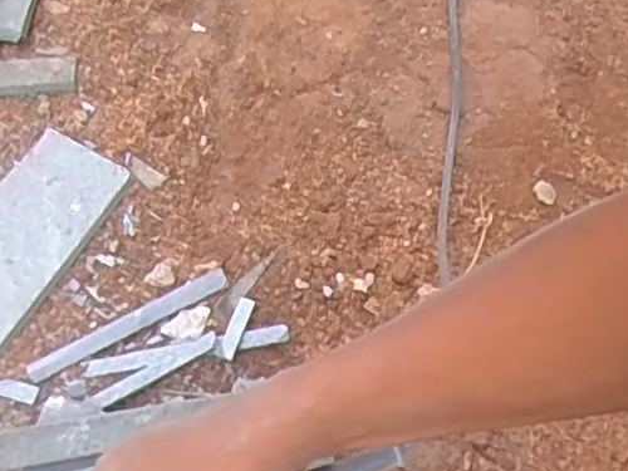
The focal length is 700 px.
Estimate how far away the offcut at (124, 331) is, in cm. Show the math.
Endpoints: (28, 376), (225, 275)
Physical span ≈ 16.0 cm
Span in the image = sqrt((225 - 28)^2 + (376 - 275)^2) = 221 px
Distance = focal length * physical span / span in the image = 700 * 16.0 / 221 = 50.7 cm
